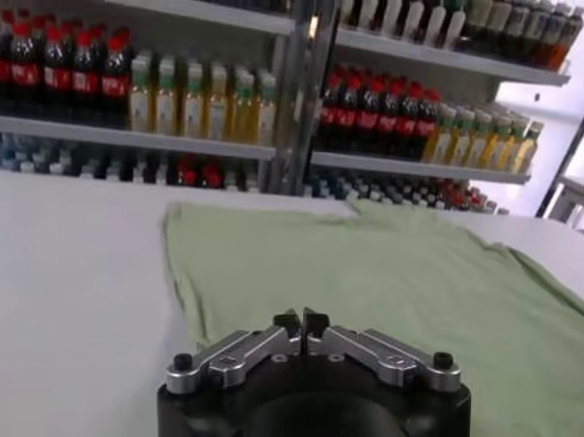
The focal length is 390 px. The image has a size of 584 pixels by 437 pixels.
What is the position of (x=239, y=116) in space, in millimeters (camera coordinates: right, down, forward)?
(-155, -297, 1151)

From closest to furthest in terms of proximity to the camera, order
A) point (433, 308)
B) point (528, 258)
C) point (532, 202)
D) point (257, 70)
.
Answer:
point (433, 308) < point (528, 258) < point (257, 70) < point (532, 202)

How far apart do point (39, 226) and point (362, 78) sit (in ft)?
3.436

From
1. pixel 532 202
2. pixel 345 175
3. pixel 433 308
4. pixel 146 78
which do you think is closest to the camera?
pixel 433 308

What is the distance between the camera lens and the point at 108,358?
1.070 ft

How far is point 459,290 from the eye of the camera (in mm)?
534

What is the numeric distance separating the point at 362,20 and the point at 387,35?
0.299 feet

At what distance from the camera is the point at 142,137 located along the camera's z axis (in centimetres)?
107.0

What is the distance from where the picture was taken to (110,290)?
15.70 inches

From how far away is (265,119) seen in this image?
3.823 ft

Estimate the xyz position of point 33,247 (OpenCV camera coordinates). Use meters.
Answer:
(-0.296, 0.033, 0.435)

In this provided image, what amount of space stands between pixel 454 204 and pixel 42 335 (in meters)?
1.406

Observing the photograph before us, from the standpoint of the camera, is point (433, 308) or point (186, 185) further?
point (186, 185)

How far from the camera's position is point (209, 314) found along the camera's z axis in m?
0.394

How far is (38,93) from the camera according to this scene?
38.97 inches

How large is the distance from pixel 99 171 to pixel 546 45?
1.500 meters

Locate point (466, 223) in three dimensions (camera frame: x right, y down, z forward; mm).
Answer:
(334, 11, 763)

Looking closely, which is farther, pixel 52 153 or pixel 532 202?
pixel 532 202

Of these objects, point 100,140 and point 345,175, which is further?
point 345,175

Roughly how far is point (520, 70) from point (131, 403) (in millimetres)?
1495

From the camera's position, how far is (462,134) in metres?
1.356

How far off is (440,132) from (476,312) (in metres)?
0.976

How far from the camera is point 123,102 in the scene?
1054 mm
